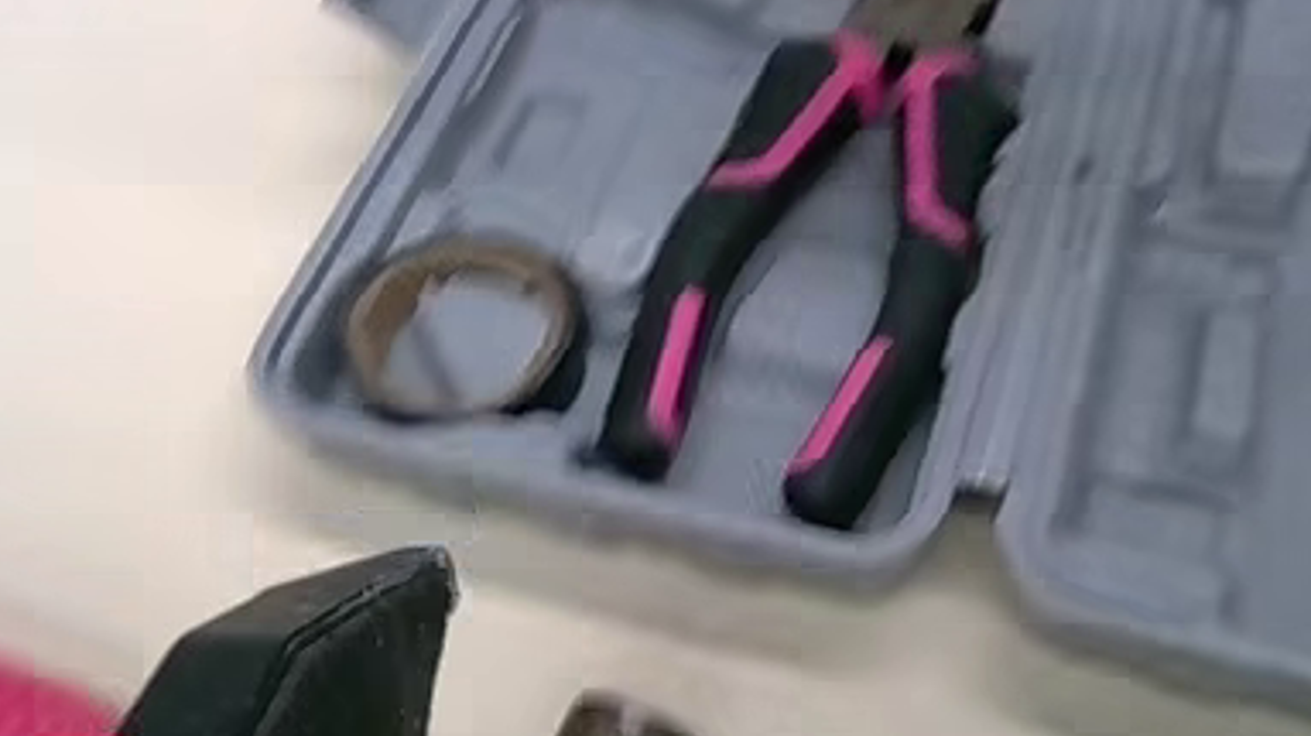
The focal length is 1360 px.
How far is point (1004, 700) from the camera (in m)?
0.21
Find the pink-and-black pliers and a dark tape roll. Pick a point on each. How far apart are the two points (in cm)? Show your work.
Pink-and-black pliers: pixel (905, 63), depth ≈ 26.6 cm
Dark tape roll: pixel (385, 302), depth ≈ 23.8 cm
Difference across the image ≈ 10.7 cm
Depth difference = 26.6 - 23.8 = 2.8 cm
Straight-line distance = √(difference across the image² + depth difference²) = √(10.7² + 2.8²) = 11.1 cm
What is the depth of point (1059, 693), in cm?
20.8
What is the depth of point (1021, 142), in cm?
24.9
